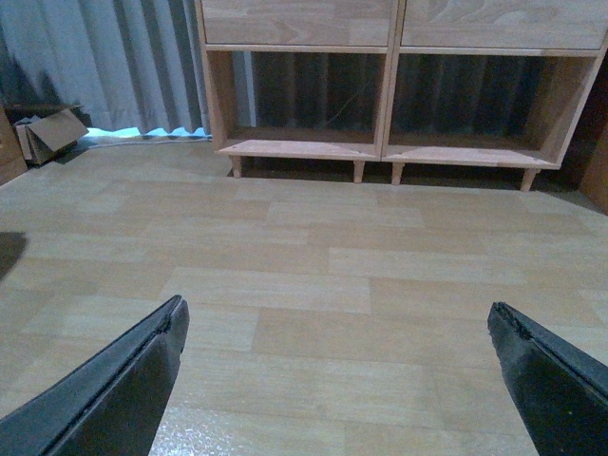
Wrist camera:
Report the depth value at point [21, 332].
Answer: About 77.0 centimeters.
Please compare point [19, 298] and point [93, 252] and say which is nearer to the camera.
Answer: Point [19, 298].
Depth of point [166, 95] from the viewer?
Answer: About 167.4 centimeters.
Give the depth of point [157, 374] relative to the camera.
Answer: About 8.4 centimeters.
Say which is more distant from the camera: point [159, 368] or point [421, 365].
Answer: Point [421, 365].
